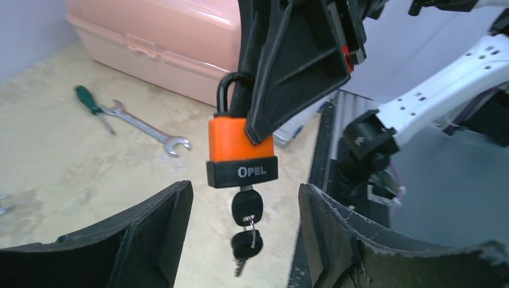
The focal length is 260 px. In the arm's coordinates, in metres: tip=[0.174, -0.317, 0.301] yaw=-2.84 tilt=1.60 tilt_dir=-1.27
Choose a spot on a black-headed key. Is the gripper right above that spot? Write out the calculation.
Black-headed key: pixel (246, 207)
Spot straight below the gripper: (242, 202)
Gap right in the picture ≈ 0.004 m
Gap up in the picture ≈ -0.001 m
Picture right, in the arm's axes = (cos(yaw), sin(yaw)) = (cos(-2.84), sin(-2.84)) = (-0.955, -0.297)
Picture up, in the arm's axes = (-sin(yaw), cos(yaw)) = (0.297, -0.955)
Move = gap right × picture right + gap up × picture up = 0.004 × (-0.955, -0.297) + (-0.001) × (0.297, -0.955) = (-0.004, 0.000) m
Goal = tip + move = (0.174, -0.317) + (-0.004, 0.000) = (0.170, -0.317) m
Length of the move = √((-0.004)² + 0.000²) = 0.004 m
Lined up (within 0.02 m)? 0.004 < 0.02, so yes
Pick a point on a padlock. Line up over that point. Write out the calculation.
Padlock: pixel (242, 147)
Spot straight below the gripper: (242, 202)
Gap right in the picture ≈ -0.003 m
Gap up in the picture ≈ 0.023 m
Picture right, in the arm's axes = (cos(yaw), sin(yaw)) = (cos(-2.84), sin(-2.84)) = (-0.955, -0.297)
Picture up, in the arm's axes = (-sin(yaw), cos(yaw)) = (0.297, -0.955)
Move = gap right × picture right + gap up × picture up = -0.003 × (-0.955, -0.297) + 0.023 × (0.297, -0.955) = (0.010, -0.021) m
Goal = tip + move = (0.174, -0.317) + (0.010, -0.021) = (0.184, -0.338) m
Length of the move = √(0.010² + (-0.021)²) = 0.023 m
Lined up already (within 0.02 m)? 0.023 ≥ 0.02, so no
